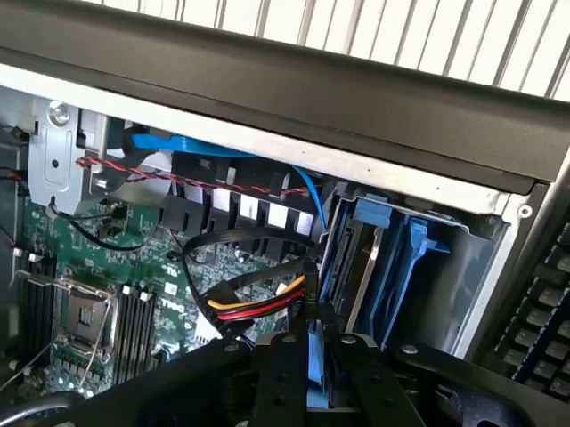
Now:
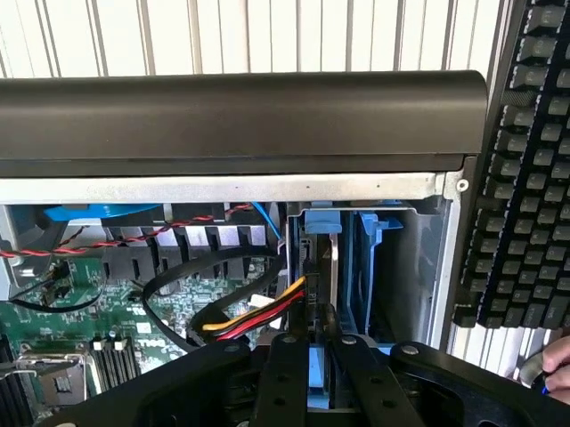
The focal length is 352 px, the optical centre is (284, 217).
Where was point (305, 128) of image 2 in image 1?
[383, 113]
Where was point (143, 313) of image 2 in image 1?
[175, 274]
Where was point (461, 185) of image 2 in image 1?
[524, 211]
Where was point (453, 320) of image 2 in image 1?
hidden
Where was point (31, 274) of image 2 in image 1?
[104, 186]
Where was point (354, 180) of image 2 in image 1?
[416, 176]
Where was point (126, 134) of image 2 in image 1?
[225, 79]
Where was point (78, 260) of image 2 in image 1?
[137, 208]
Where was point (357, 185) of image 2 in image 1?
[418, 182]
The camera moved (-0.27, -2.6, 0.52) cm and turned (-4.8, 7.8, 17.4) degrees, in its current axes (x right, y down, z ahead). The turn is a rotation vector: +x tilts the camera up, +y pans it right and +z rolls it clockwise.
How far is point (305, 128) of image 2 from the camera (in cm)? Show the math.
Same point in image 1: (383, 113)
Lens distortion: small
Without the rotation = (383, 113) rotated by (4.8, -7.8, -17.4) degrees = (296, 65)
Parallax in y = 65 - 128 = -63 px
Pixels from centre = 65 - 217 = -152 px
Depth = (focal length * move down - pixels from centre * move ahead) / parallax = (352 * (-2.6) - (-152) * 0.52) / (-63) = (-915.2 - (-79.04)) / (-63) = -836.16 / (-63) = 13.3 cm
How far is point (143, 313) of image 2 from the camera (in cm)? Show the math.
Same point in image 1: (175, 274)
Lens distortion: small
Without the rotation = (175, 274) rotated by (4.8, -7.8, -17.4) degrees = (141, 285)
Parallax in y = 285 - 313 = -28 px
Pixels from centre = 285 - 217 = 68 px
Depth = (focal length * move down - pixels from centre * move ahead) / parallax = (352 * (-2.6) - 68 * 0.52) / (-28) = (-915.2 - 35.36) / (-28) = -950.56 / (-28) = 33.9 cm
